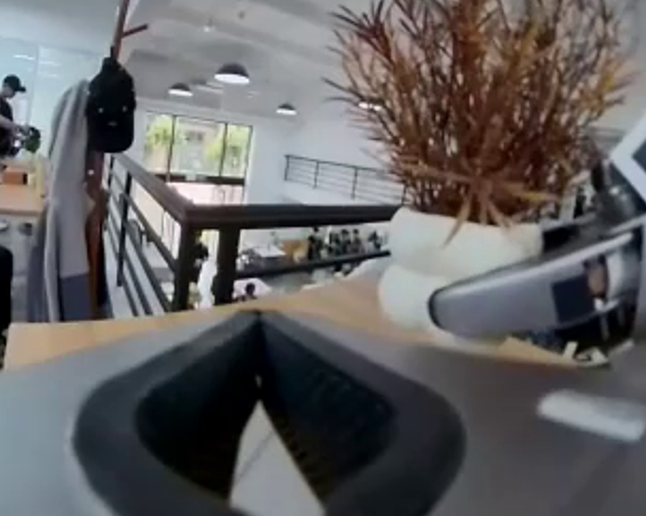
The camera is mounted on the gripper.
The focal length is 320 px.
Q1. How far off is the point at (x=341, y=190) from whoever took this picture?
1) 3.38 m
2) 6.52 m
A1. 2) 6.52 m

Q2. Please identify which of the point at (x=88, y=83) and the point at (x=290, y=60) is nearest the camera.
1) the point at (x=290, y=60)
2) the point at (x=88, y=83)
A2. 2) the point at (x=88, y=83)

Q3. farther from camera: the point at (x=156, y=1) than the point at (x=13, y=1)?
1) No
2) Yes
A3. 1) No

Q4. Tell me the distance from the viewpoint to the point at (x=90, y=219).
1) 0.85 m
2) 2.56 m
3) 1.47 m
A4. 1) 0.85 m

